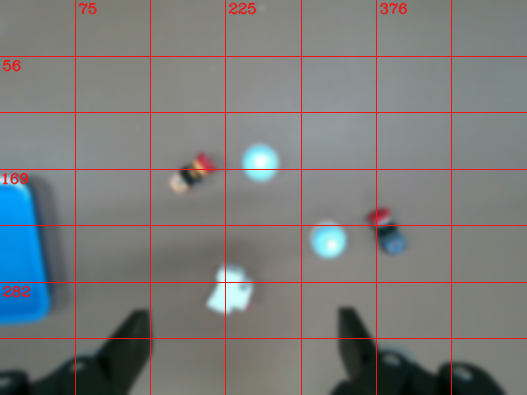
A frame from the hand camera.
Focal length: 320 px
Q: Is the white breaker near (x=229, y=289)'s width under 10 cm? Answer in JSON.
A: {"estimate": true}
